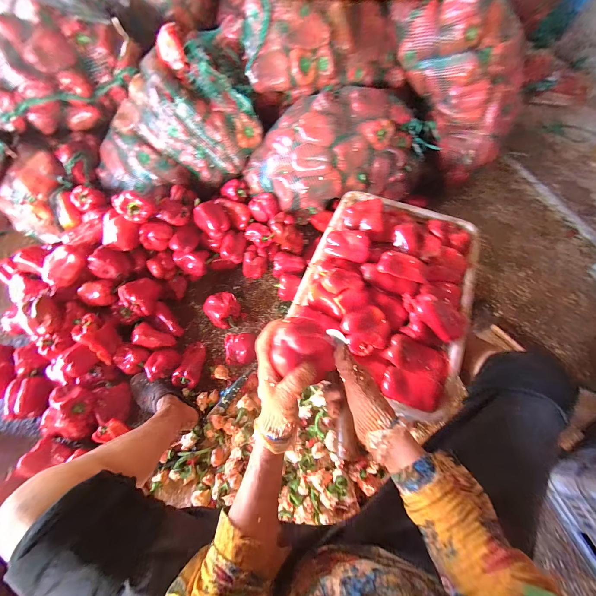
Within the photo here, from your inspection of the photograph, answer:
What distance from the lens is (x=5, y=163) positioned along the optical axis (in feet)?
2.963

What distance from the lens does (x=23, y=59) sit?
81.7cm

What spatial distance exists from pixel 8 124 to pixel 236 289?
89.3 cm

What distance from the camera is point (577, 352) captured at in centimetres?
73.7

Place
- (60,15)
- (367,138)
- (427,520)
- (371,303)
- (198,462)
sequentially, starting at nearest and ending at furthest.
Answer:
(427,520)
(371,303)
(198,462)
(367,138)
(60,15)

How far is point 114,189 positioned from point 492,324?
130.8 centimetres

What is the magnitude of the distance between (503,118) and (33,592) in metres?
1.378

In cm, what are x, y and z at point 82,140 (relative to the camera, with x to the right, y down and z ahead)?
(-73.9, -53.9, 93.1)

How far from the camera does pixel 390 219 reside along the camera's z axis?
2.219 ft

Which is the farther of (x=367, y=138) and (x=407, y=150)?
(x=407, y=150)

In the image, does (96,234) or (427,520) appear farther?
(96,234)

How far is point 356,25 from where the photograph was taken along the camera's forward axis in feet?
2.653

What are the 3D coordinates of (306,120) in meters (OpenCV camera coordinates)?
(0.025, -0.506, 0.775)

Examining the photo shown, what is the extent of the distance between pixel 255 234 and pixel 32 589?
0.781 meters

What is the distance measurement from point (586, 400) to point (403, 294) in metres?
0.506

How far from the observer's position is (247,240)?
2.870 ft

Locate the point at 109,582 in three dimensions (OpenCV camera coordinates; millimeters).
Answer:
(-211, 319, 304)

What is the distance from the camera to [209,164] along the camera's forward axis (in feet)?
2.950

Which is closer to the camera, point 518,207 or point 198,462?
point 198,462

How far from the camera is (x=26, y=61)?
32.09 inches

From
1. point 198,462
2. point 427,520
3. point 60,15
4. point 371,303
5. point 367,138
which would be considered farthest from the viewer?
point 60,15

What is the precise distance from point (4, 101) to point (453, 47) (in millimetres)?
1338

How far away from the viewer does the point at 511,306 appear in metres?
0.834
